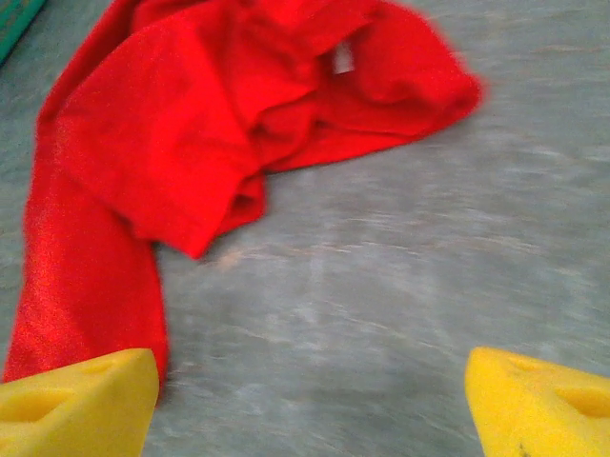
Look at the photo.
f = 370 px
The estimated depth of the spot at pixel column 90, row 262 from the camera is 9.8 inches.
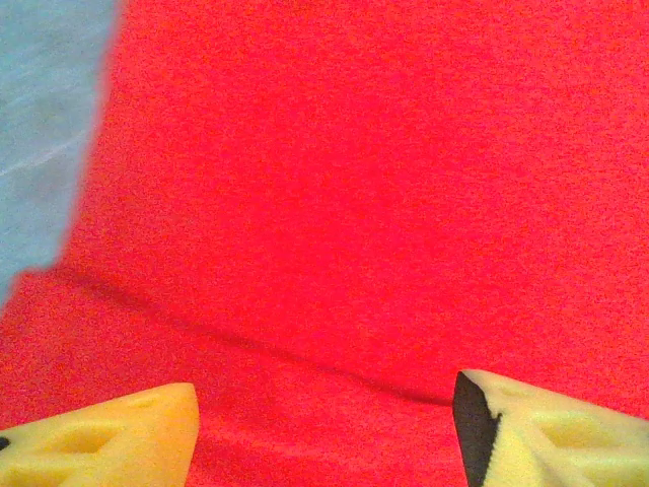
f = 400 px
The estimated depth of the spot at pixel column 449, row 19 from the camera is 7.1 inches.
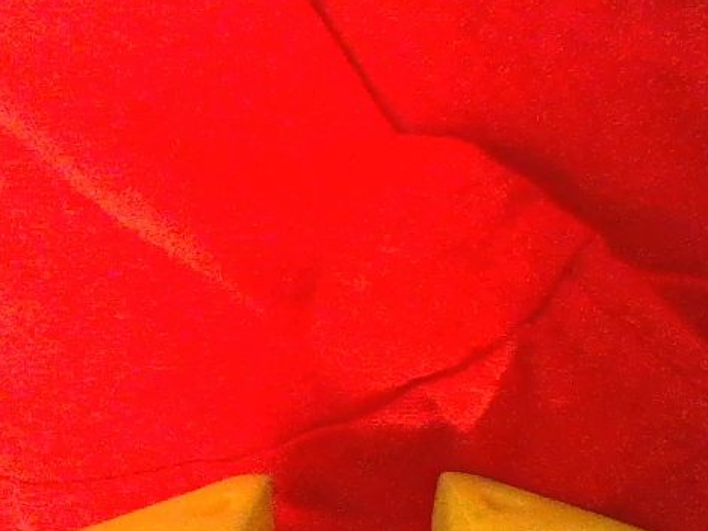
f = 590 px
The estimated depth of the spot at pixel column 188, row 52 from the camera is 3.7 inches.
